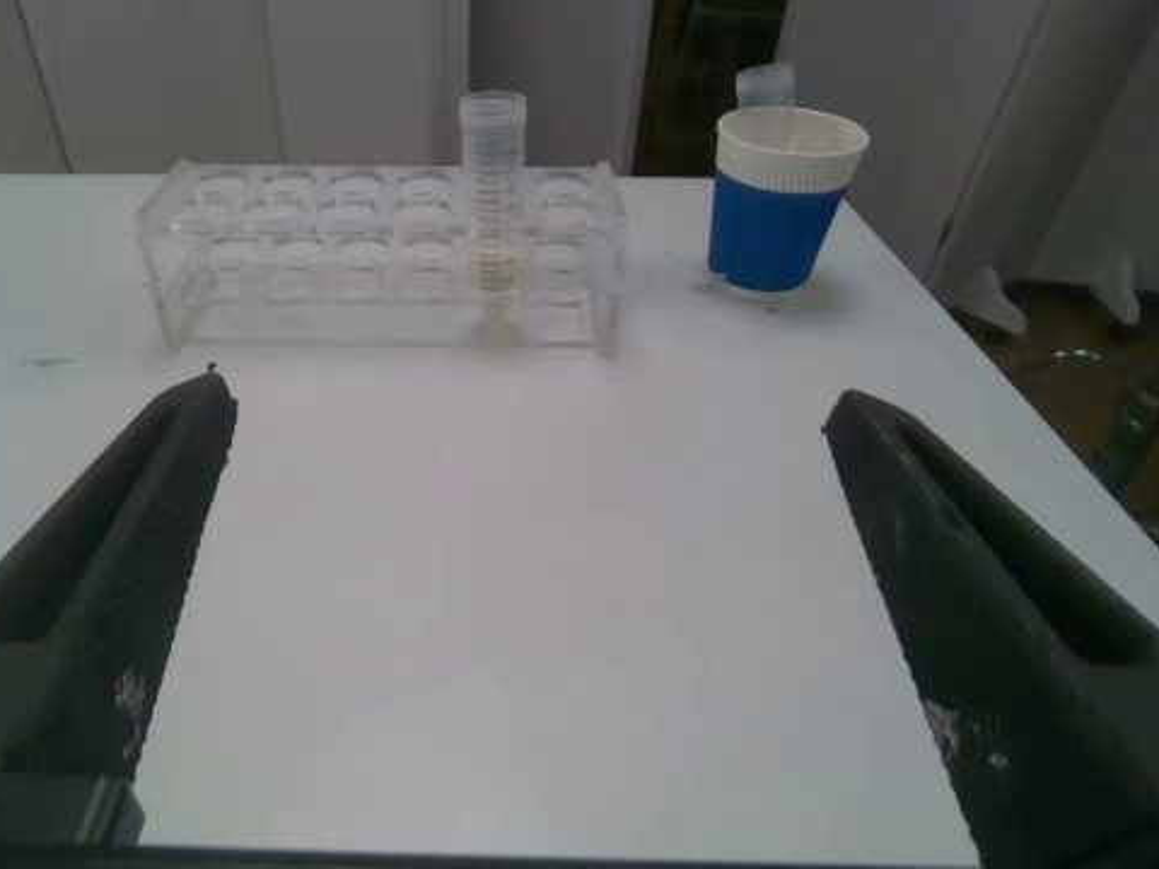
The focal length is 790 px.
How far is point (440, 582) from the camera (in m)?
0.297
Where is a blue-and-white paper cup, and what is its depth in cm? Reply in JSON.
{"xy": [790, 131], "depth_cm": 43.4}
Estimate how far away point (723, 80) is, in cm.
265.2
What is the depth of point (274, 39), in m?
1.244
